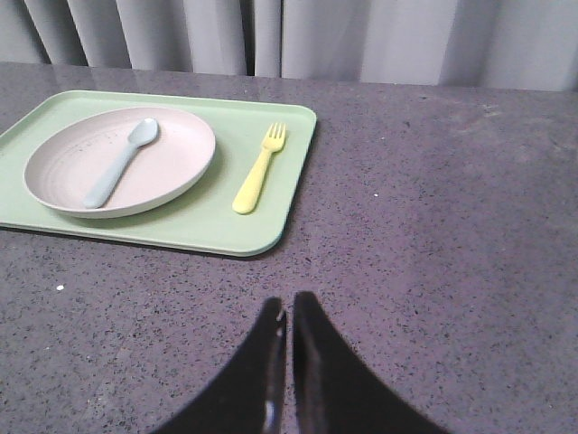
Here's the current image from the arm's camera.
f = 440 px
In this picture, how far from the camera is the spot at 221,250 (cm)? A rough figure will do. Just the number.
39
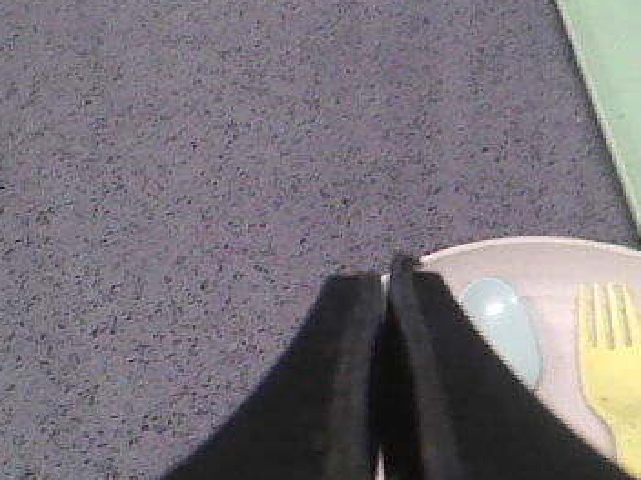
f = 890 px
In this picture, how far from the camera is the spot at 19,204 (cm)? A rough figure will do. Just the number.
41
